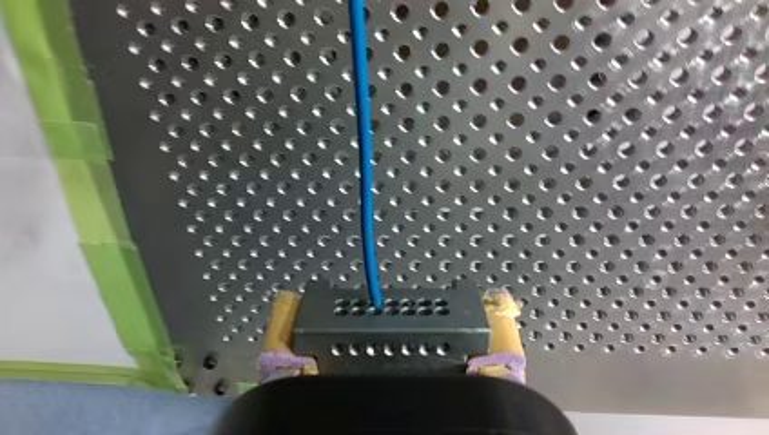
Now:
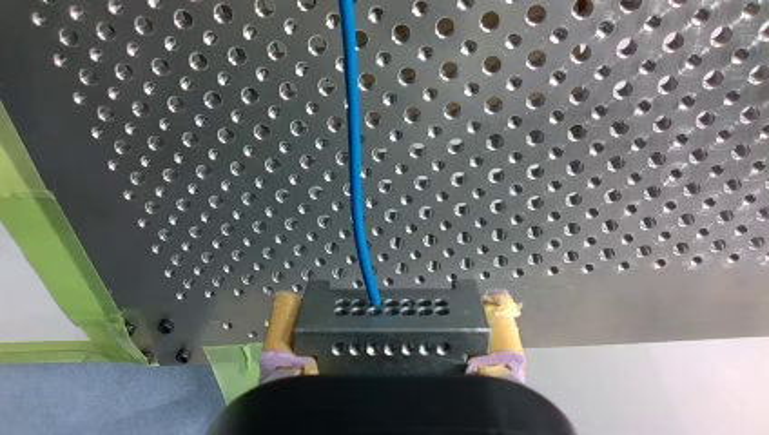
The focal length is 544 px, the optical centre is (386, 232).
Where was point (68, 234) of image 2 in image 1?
[138, 276]
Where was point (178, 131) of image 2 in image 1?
[252, 202]
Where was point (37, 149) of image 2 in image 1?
[126, 204]
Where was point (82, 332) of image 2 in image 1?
[132, 360]
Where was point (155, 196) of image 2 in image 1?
[221, 252]
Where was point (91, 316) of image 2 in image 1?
[144, 347]
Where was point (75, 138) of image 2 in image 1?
[162, 199]
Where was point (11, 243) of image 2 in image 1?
[86, 279]
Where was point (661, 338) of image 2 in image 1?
[652, 414]
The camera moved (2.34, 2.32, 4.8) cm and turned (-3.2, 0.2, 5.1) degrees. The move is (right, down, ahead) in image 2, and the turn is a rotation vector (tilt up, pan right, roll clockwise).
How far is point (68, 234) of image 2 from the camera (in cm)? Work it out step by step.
Same point in image 1: (138, 276)
Lens distortion: small
With the camera's turn undone = (138, 276) rotated by (3.2, -0.2, -5.1) degrees = (140, 267)
Shift in x = 140 − 68 = 72 px
Pixels from centre = 140 − 386 = -246 px
Depth = (focal length × move right − pixels from centre × move ahead) / shift = (544 × 2.34 − (-246) × 4.8) / 72 = (1272.96 − (-1180.8)) / 72 = 2453.76 / 72 = 34.1 cm
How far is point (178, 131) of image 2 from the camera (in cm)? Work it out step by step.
Same point in image 1: (252, 202)
Lens distortion: small
With the camera's turn undone = (252, 202) rotated by (3.2, -0.2, -5.1) degrees = (246, 184)
Shift in x = 246 − 178 = 68 px
Pixels from centre = 246 − 386 = -140 px
Depth = (focal length × move right − pixels from centre × move ahead) / shift = (544 × 2.34 − (-140) × 4.8) / 68 = (1272.96 − (-672)) / 68 = 1944.96 / 68 = 28.6 cm
